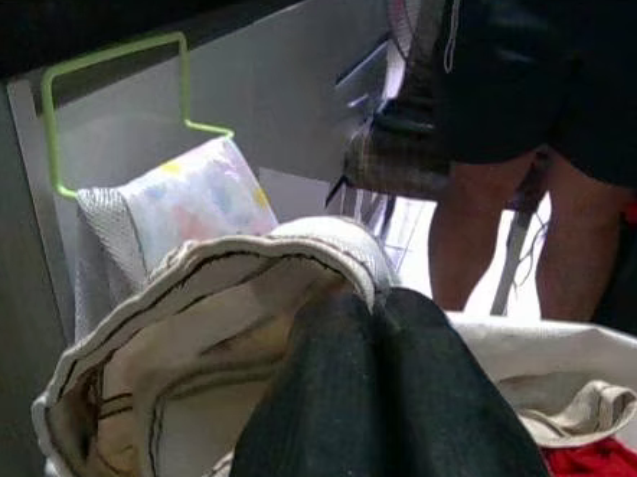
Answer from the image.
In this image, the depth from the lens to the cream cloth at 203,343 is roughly 0.124 m.
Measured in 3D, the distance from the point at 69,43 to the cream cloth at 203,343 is 0.335 m.
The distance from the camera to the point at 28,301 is 0.433 m.
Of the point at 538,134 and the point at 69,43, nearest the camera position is the point at 69,43.
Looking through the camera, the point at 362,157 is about 1.160 m away.
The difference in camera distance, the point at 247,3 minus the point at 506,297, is -0.573 m.
